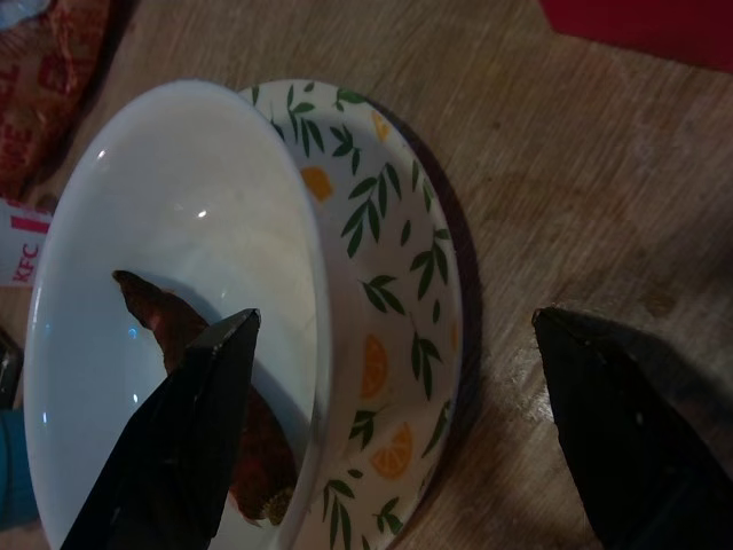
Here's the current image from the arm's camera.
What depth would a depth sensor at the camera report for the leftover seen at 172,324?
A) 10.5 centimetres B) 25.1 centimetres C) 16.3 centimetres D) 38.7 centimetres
C
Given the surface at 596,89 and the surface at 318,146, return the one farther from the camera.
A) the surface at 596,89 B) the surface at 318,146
B
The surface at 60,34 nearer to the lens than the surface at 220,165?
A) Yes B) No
B
